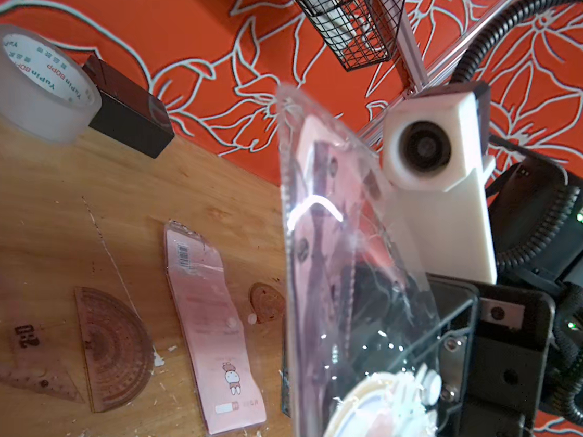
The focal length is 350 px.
Next: overall length of the pink ruler set pouch. Round it. Say it as you would aloud.
Twenty-two centimetres.
